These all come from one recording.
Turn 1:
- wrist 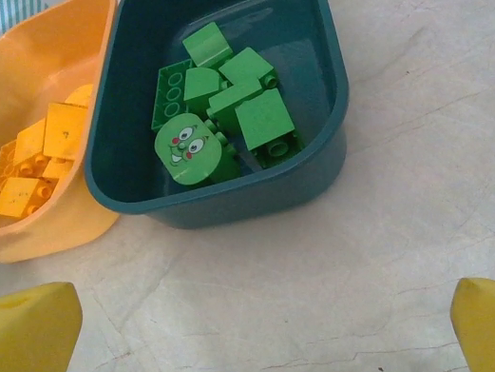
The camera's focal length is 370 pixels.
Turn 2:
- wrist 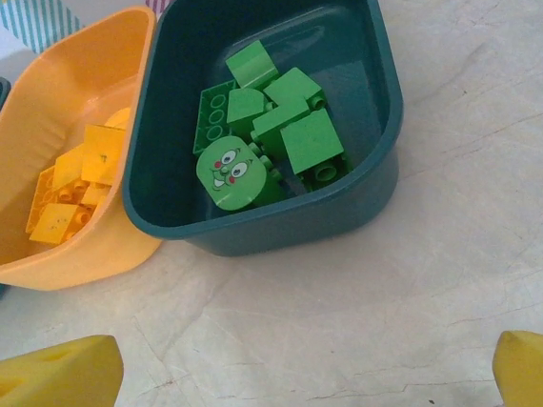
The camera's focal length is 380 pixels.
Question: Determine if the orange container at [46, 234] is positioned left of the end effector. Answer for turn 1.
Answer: yes

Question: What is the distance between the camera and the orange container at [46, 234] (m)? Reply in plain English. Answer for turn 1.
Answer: About 0.245 m.

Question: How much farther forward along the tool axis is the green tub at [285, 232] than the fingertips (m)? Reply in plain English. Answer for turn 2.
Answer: Around 0.108 m forward.

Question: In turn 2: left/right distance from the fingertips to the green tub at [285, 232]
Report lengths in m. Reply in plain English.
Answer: 0.010 m left, approximately.

